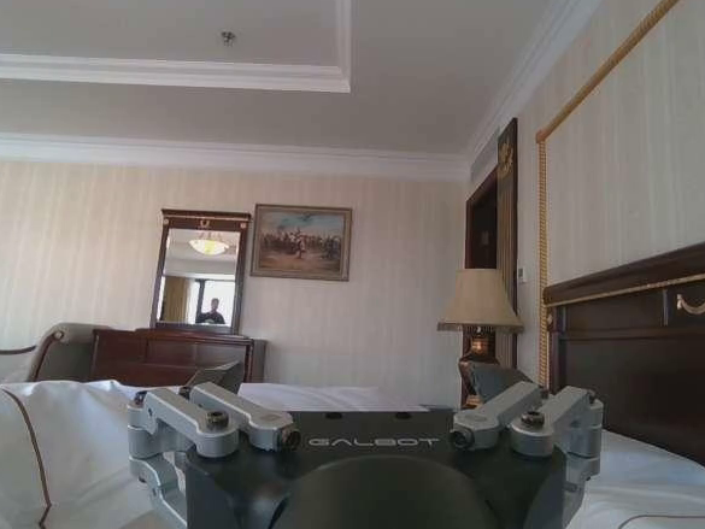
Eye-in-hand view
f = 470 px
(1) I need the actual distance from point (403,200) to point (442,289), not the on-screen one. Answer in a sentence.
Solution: That's roughly 0.8 m.
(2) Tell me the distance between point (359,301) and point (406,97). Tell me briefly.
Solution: approx 1.6 m
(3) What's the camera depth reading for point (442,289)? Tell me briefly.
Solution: Maybe 3.8 m.
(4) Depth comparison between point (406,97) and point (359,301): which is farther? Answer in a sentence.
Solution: Point (359,301) is further.
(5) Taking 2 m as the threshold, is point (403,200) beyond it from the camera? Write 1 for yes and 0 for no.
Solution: 1
